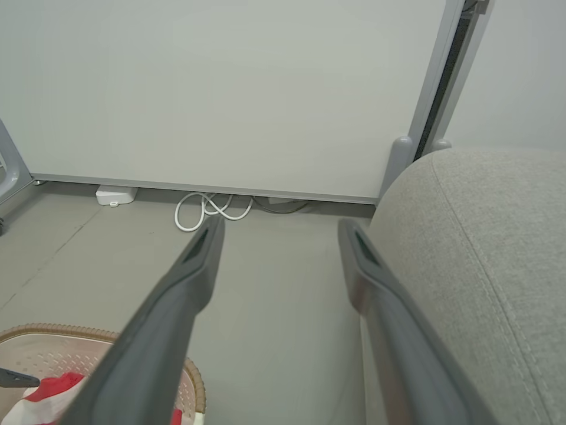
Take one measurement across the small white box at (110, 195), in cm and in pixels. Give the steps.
Physical size ≈ 9.9 cm
Edge pixels: (95, 195), (134, 197)
Size in the image = √((134 - 95)² + (197 - 195)²) = 39 px
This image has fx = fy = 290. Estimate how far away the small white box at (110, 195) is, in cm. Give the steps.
Depth = focal length × physical size / size in the image = 290 × 9.9 / 39 = 73.6 cm
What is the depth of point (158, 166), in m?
0.707
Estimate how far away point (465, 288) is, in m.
0.201
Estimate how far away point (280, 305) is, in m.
0.559
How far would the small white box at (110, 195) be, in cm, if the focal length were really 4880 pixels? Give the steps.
Depth = focal length × physical size / size in the image = 4880 × 9.9 / 39 = 1238.8 cm
